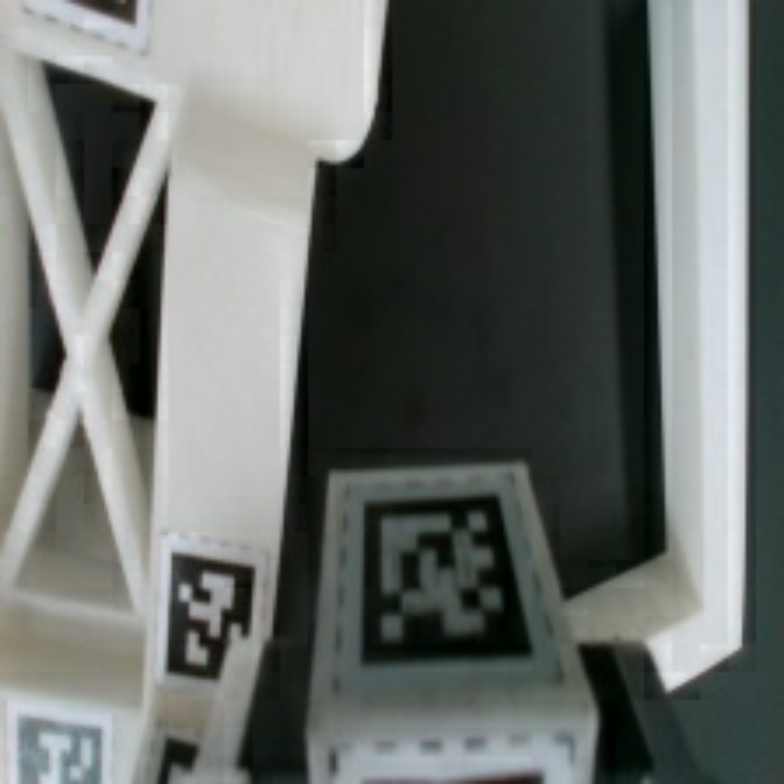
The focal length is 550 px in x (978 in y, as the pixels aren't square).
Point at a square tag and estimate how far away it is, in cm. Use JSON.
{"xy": [211, 593], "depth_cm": 14.2}
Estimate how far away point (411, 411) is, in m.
0.24
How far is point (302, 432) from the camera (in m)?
0.24
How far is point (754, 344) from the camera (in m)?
0.26
